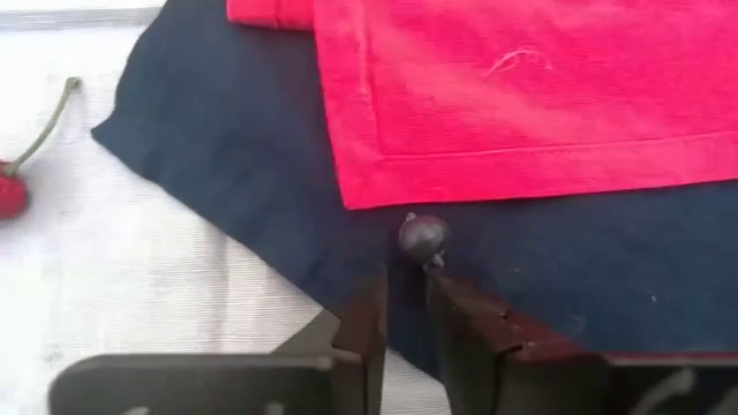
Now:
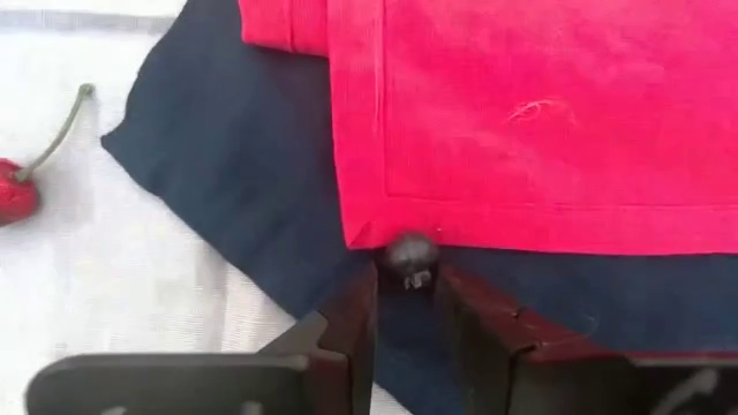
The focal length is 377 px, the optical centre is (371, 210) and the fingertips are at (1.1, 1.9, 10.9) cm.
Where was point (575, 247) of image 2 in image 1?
[571, 188]
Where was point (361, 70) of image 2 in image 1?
[347, 36]
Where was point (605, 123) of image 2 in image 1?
[583, 66]
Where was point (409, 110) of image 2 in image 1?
[395, 71]
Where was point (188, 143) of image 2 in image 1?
[182, 125]
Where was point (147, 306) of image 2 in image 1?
[147, 296]
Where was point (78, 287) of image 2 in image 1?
[75, 283]
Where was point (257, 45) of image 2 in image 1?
[243, 23]
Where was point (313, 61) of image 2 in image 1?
[298, 36]
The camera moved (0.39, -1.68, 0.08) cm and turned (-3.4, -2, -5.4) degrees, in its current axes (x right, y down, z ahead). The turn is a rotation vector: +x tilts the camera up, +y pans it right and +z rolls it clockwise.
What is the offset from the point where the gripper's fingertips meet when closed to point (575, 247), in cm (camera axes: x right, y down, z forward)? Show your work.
Match in image 1: (571, 188)
Lens distortion: small
With the camera's turn undone = (571, 188) rotated by (3.4, 2, 5.4) degrees = (591, 185)
Disparity in y = 185 - 247 = -62 px
Pixels from centre = 185 - 210 = -25 px
Depth = (focal length · move down - pixels from centre · move ahead) / disparity = (377 · (-1.68) - (-25) · 0.08) / (-62) = (-633.36 - (-2)) / (-62) = -631.36 / (-62) = 10.2 cm
Right of the camera = (x - centre x) · depth / focal length = (575 - 371) · 10.2 / 377 = 5.5 cm
Down from the camera = (y - centre y) · depth / focal length = (247 - 210) · 10.2 / 377 = 1.0 cm
Offset = (right, down, depth) - fingertips = (5.5, 1.0, 10.2) - (1.1, 1.9, 10.9) = (4.4, -0.9, -0.7) cm
Between the fingers? maybe
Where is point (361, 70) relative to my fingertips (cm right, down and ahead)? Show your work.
Match in image 1: (347, 36)
Lens distortion: small
With the camera's turn undone = (347, 36) rotated by (3.4, 2, 5.4) degrees = (378, 7)
Disparity in y = 7 - 70 = -63 px
Pixels from centre = 7 - 210 = -203 px
Depth = (focal length · move down - pixels from centre · move ahead) / disparity = (377 · (-1.68) - (-203) · 0.08) / (-63) = (-633.36 - (-16.24)) / (-63) = -617.12 / (-63) = 9.8 cm
Right of the camera = (x - centre x) · depth / focal length = (361 - 371) · 9.8 / 377 = -0.3 cm
Down from the camera = (y - centre y) · depth / focal length = (70 - 210) · 9.8 / 377 = -3.6 cm
Offset = (right, down, depth) - fingertips = (-0.3, -3.6, 9.8) - (1.1, 1.9, 10.9) = (-1.4, -5.5, -1.1) cm
Between the fingers? no
